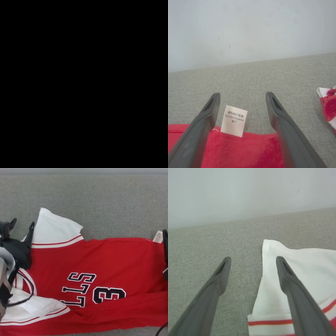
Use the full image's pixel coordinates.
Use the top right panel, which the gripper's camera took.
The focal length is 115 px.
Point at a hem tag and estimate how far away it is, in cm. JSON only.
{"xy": [234, 121], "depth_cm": 13.0}
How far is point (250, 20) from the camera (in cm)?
34.0
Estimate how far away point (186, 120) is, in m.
0.162
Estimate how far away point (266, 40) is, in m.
0.371
